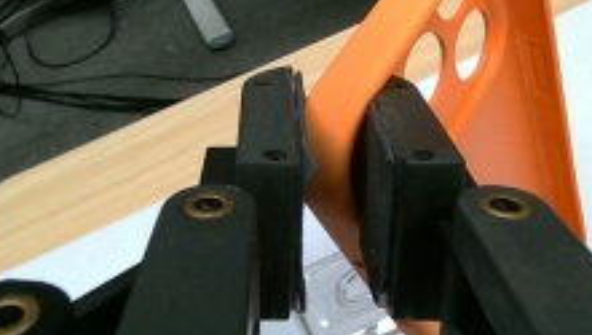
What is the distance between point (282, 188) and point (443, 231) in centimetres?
2.3

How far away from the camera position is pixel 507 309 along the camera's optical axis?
2.46 inches

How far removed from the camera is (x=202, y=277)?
64 millimetres

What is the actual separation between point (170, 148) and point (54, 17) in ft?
4.789

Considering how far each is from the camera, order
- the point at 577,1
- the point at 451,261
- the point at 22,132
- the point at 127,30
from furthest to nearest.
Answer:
the point at 127,30
the point at 22,132
the point at 577,1
the point at 451,261

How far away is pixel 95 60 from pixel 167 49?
197mm

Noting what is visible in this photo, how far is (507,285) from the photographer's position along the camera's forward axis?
2.45 inches

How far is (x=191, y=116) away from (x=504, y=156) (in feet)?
0.947

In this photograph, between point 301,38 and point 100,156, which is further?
point 301,38

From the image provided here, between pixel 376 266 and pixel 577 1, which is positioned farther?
pixel 577 1

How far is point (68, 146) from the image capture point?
133.5 cm

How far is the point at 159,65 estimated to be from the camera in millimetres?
1456

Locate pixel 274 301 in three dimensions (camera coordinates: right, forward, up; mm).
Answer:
(-3, 88, -20)

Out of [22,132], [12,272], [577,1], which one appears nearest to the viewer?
[12,272]

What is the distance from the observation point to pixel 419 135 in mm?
87

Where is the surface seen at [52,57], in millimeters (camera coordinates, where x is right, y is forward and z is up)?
(-661, 1545, 298)

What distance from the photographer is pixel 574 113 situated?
1.141 ft

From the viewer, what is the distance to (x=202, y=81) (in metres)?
1.396

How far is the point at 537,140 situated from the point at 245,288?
14.4 cm

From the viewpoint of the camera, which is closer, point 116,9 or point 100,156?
point 100,156

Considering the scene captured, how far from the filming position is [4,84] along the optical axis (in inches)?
58.48

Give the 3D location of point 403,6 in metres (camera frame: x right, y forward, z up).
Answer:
(0.021, 0.111, 0.031)
